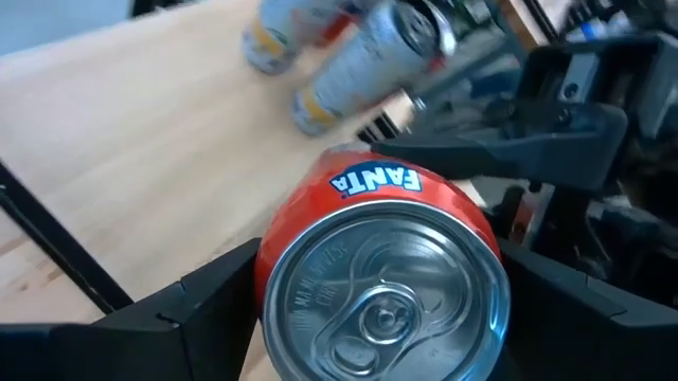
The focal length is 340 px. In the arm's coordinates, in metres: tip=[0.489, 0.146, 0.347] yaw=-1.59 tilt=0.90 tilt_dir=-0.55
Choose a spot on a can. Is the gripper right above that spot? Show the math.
Can: pixel (382, 286)
Where the gripper would land: (372, 253)
Offset right in the image ≈ -0.017 m, ignoring height (the point only appears right of the landing spot because of the viewpoint)
Offset up in the image ≈ -0.014 m
Image right, in the arm's axes = (cos(yaw), sin(yaw)) = (cos(-1.59), sin(-1.59)) = (-0.019, -1.000)
Image up, in the arm's axes = (-sin(yaw), cos(yaw)) = (1.000, -0.019)
Move = offset right × image right + offset up × image up = -0.017 × (-0.019, -1.000) + (-0.014) × (1.000, -0.019) = (-0.014, 0.017) m
Goal = tip + move = (0.489, 0.146) + (-0.014, 0.017) = (0.475, 0.163) m
Length of the move = √((-0.014)² + 0.017²) = 0.022 m
Lined up (within 0.02 m)? 0.022 ≥ 0.02, so no
